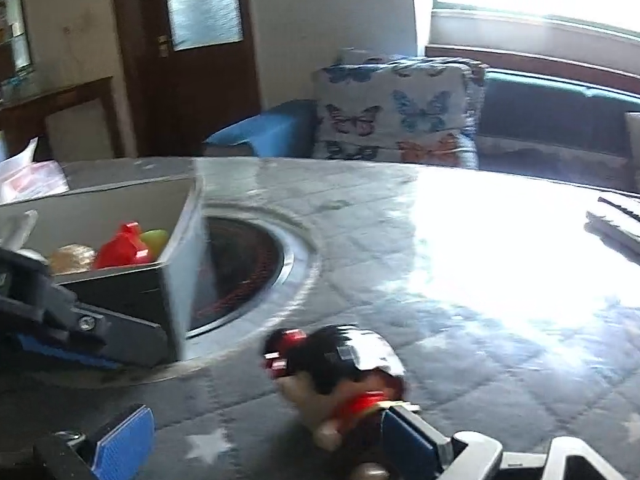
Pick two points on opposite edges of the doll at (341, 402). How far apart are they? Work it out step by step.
Physical size ≈ 4.9 cm
Edges: (305, 425), (402, 367)
Size in the image = √((402 − 305)² + (425 − 367)²) = 113 px
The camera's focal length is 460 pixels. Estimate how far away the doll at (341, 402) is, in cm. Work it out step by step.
Distance from the camera = focal length × physical size ÷ size in the image = 460 × 4.9 ÷ 113 = 19.9 cm
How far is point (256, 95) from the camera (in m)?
2.108
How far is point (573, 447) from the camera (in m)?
0.076
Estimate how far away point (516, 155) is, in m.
1.528
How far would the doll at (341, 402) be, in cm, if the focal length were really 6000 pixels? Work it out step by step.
Distance from the camera = focal length × physical size ÷ size in the image = 6000 × 4.9 ÷ 113 = 260.2 cm
